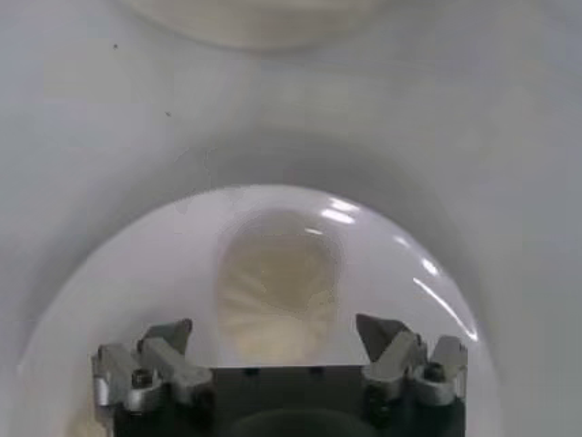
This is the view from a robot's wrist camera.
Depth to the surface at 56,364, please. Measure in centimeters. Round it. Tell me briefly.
The surface at 56,364 appears at a camera distance of 26 cm.
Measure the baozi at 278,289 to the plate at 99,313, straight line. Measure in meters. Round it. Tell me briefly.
From the baozi at 278,289 to the plate at 99,313 it is 0.11 m.
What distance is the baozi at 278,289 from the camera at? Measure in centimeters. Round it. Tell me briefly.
The camera is separated from the baozi at 278,289 by 26 cm.
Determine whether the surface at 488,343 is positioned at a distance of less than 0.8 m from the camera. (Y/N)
Y
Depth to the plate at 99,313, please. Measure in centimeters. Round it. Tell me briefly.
The depth of the plate at 99,313 is 27 cm.
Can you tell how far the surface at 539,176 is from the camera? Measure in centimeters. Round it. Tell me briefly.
The range from the camera to the surface at 539,176 is 37 cm.
